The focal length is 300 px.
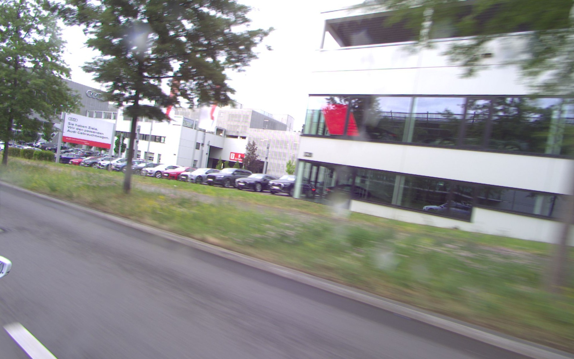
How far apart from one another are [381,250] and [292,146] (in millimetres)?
64399

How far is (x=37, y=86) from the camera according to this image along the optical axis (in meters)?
15.7

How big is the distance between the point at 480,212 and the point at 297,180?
10.0 m

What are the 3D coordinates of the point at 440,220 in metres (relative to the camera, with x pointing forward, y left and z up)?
(14.68, -7.57, -1.55)

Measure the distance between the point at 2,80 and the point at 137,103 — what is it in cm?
1426

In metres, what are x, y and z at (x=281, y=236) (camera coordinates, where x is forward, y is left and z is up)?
(6.50, 0.15, -1.04)

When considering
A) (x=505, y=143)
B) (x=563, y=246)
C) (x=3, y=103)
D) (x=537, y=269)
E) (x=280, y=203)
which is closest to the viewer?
(x=563, y=246)

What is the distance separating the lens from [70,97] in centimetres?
1788

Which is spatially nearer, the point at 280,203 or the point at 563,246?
the point at 563,246

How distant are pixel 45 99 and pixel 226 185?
12.6 meters

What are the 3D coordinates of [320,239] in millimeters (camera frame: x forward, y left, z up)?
(6794, -752, -1157)

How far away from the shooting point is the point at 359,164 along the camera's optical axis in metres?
16.9

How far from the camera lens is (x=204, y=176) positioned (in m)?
25.9

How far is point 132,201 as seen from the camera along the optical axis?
9.05 meters

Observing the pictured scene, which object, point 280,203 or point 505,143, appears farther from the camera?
point 505,143

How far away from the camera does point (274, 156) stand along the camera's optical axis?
73.7 metres

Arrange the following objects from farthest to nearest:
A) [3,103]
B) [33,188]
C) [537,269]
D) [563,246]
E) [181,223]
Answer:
[3,103] > [33,188] > [181,223] > [537,269] > [563,246]

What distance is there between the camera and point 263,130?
73422 millimetres

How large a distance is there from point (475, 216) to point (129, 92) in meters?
15.4

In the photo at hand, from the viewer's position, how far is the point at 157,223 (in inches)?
287

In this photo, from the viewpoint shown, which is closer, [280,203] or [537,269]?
[537,269]

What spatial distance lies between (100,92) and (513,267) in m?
11.1

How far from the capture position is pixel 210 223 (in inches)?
298
